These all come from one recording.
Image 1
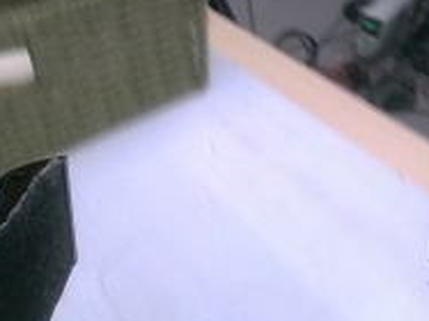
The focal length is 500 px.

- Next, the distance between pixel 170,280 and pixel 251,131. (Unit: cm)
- 15.8 centimeters.
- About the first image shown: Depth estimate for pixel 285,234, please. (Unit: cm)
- 34.6 centimeters.
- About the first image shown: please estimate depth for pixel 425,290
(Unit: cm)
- 31.5 centimeters.
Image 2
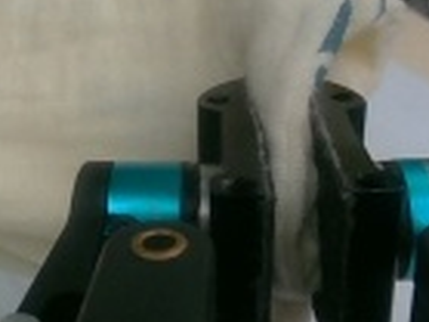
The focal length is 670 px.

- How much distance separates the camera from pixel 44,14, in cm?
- 15.3 centimeters.
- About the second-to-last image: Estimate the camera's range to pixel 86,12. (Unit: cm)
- 35.0 centimeters.
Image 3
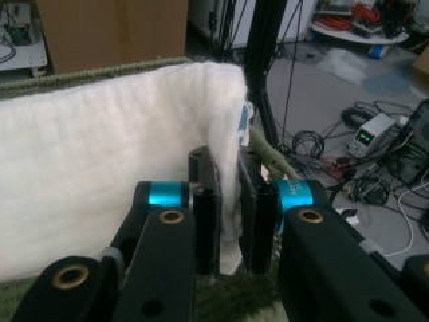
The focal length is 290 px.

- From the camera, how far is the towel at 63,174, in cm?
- 14.8 centimeters.
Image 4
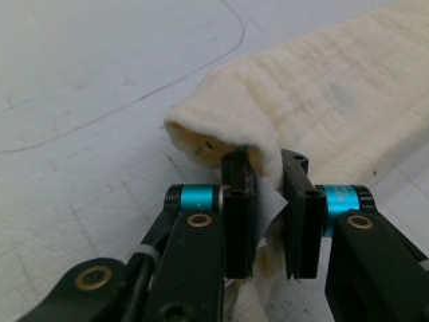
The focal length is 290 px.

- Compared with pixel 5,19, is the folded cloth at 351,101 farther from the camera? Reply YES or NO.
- NO.
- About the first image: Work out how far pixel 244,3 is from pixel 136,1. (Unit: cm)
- 176.3 centimeters.
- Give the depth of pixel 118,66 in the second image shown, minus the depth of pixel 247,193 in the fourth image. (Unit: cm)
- 7.4 centimeters.
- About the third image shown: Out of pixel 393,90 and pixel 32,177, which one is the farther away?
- Pixel 393,90.
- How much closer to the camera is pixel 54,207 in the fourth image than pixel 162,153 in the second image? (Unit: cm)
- 4.6 centimeters.
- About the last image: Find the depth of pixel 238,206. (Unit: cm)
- 7.4 centimeters.
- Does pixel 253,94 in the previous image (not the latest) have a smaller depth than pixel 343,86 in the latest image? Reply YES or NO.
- NO.
